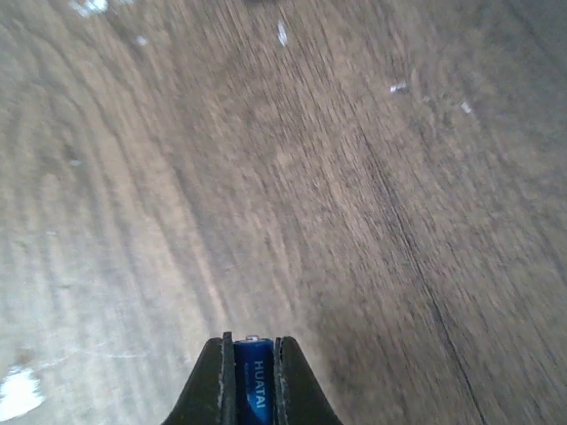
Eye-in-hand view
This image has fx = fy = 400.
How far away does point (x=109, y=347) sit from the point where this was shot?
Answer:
0.136 m
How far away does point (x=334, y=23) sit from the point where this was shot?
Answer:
0.155 m
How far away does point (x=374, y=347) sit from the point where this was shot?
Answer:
0.126 m
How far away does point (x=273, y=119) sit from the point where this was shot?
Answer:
0.148 m
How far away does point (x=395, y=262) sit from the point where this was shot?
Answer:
0.131 m
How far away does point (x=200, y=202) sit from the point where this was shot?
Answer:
0.144 m
